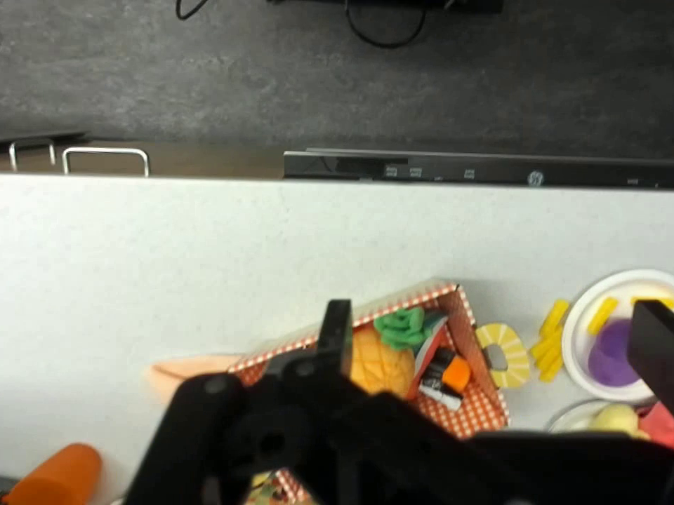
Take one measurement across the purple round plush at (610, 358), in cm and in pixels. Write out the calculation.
Actual size ~ 7.6 cm
Edges: (606, 324), (615, 387)
Size in pixels = sqrt((615 - 606)**2 + (387 - 324)**2) = 64 px
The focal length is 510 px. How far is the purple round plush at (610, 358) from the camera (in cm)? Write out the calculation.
Depth = focal length * actual size / size in pixels = 510 * 7.6 / 64 = 60.6 cm
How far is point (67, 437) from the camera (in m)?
0.659
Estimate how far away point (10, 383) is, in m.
0.634
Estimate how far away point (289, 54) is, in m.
1.447
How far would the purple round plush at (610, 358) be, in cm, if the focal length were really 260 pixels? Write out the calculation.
Depth = focal length * actual size / size in pixels = 260 * 7.6 / 64 = 30.9 cm
